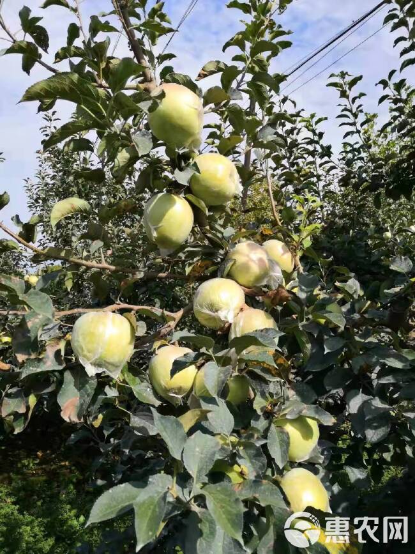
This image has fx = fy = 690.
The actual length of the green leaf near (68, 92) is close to 95 mm.
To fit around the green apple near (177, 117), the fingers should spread 83 mm.
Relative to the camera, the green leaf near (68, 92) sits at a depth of 844 mm.
